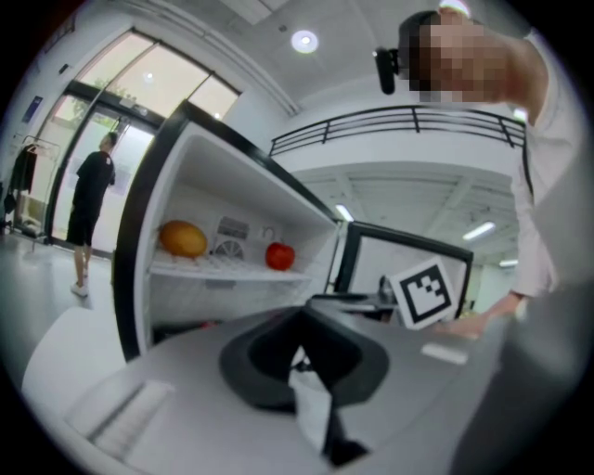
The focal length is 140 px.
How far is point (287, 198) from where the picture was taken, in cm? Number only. 24.0
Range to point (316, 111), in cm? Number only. 263.6
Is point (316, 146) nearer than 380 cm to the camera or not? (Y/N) Y
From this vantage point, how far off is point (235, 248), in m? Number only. 0.360
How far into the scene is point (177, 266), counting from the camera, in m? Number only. 0.151
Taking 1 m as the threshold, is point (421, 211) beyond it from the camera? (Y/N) Y
